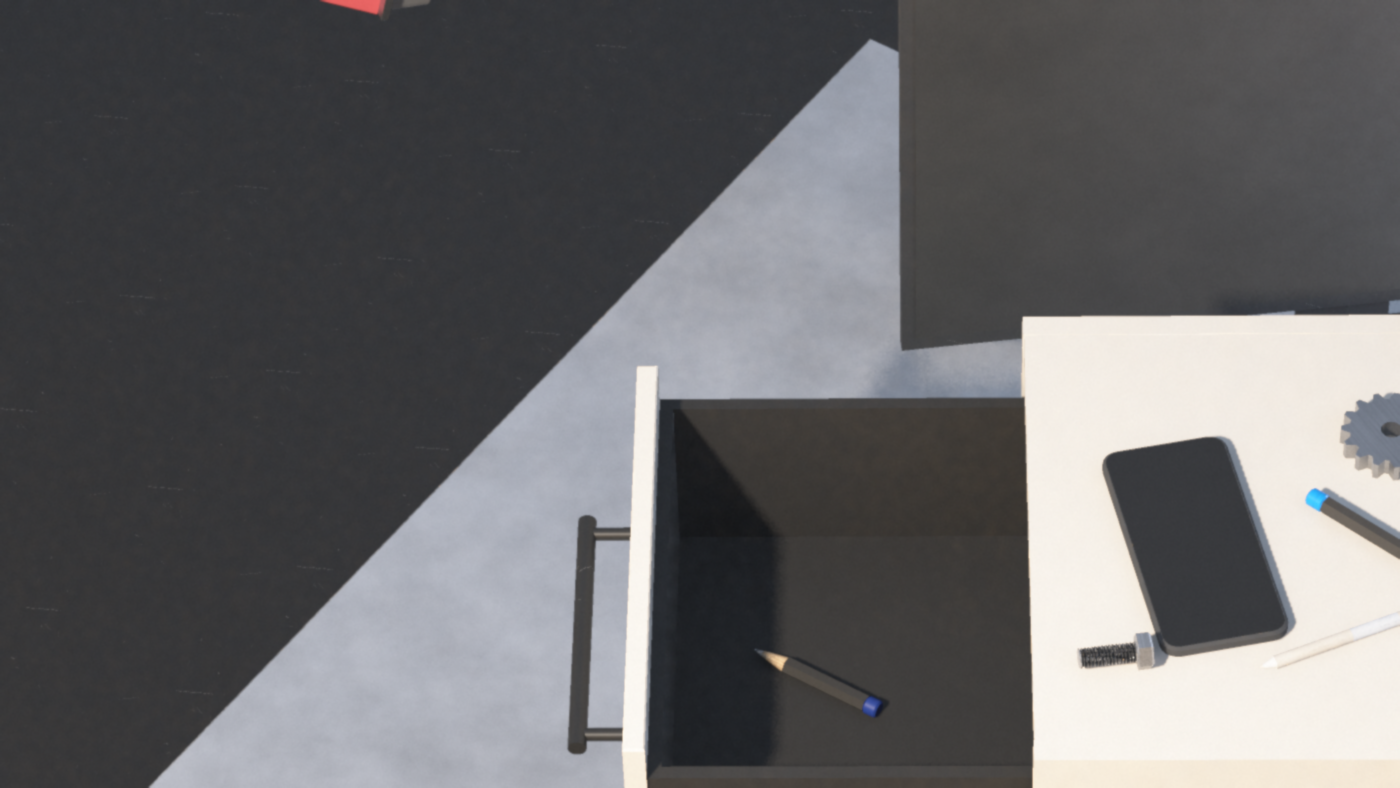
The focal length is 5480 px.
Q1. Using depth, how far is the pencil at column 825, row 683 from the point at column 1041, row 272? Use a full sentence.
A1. Between the pencil at column 825, row 683 and the point at column 1041, row 272, the distance is 37 cm.

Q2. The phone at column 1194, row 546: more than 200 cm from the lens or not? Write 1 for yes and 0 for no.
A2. 1

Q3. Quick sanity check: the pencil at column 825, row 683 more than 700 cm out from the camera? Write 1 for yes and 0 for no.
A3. 0

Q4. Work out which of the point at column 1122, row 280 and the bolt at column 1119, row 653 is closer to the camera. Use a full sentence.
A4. Out of the point at column 1122, row 280 and the bolt at column 1119, row 653, closest to the camera is the bolt at column 1119, row 653.

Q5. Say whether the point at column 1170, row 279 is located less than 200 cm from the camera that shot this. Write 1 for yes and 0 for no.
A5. 0

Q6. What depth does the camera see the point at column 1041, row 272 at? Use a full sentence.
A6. Along the camera's viewing axis, the point at column 1041, row 272 is 340 cm out.

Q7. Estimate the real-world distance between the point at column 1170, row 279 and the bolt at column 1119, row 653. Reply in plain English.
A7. Straight-line distance, the point at column 1170, row 279 to the bolt at column 1119, row 653: 50 cm.

